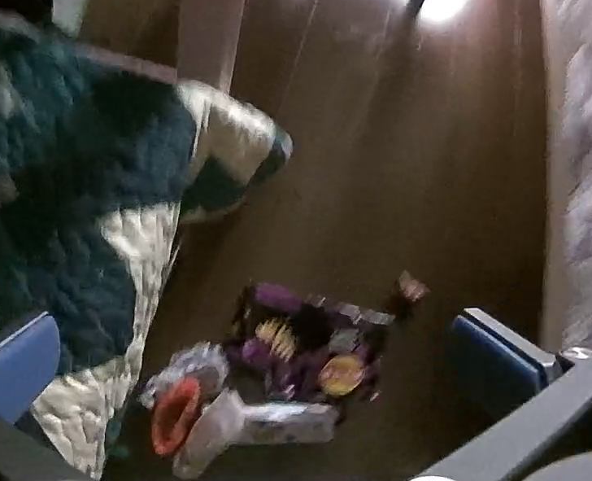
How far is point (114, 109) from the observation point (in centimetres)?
49.8

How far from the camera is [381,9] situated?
3.700 ft

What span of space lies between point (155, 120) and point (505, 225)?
0.680 metres

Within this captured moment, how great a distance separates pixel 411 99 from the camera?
41.39 inches

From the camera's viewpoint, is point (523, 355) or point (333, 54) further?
point (333, 54)

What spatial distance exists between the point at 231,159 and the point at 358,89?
0.481m

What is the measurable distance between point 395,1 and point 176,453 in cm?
92.6

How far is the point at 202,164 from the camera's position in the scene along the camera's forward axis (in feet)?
1.909

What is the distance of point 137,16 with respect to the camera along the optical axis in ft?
3.266

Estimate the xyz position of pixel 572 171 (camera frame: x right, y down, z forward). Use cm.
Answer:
(35.9, -8.2, 73.0)

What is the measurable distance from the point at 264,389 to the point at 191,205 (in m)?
0.278

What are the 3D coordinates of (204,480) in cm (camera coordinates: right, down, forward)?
(-11.3, 31.1, 73.5)

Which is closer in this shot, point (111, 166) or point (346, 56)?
point (111, 166)

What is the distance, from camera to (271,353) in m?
0.795

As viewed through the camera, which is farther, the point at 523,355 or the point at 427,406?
the point at 427,406

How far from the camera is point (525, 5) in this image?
1220mm

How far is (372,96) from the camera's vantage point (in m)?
1.037

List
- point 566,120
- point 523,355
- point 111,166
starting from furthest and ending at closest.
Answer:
1. point 566,120
2. point 111,166
3. point 523,355

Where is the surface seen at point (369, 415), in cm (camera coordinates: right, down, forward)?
(10.3, 24.4, 81.9)

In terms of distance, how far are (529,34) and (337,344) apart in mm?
817

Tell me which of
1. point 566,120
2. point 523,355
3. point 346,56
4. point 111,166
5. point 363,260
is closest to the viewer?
point 523,355

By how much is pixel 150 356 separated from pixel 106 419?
0.349m

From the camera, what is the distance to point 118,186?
0.474m
